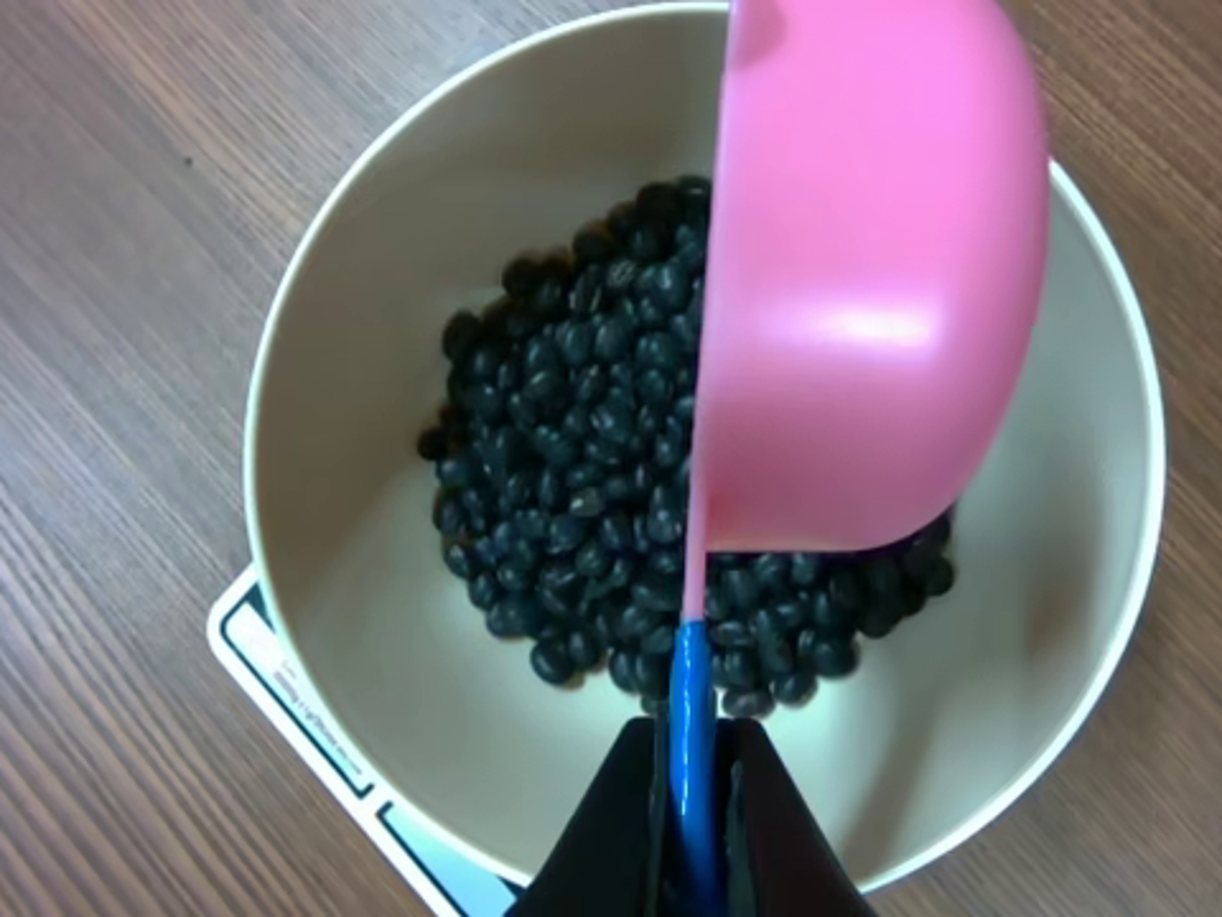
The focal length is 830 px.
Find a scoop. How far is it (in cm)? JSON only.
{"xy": [884, 154], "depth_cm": 8.8}
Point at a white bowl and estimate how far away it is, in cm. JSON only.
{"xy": [571, 118], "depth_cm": 17.5}
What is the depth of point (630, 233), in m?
0.20
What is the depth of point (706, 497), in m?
0.10
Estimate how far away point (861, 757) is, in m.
0.18
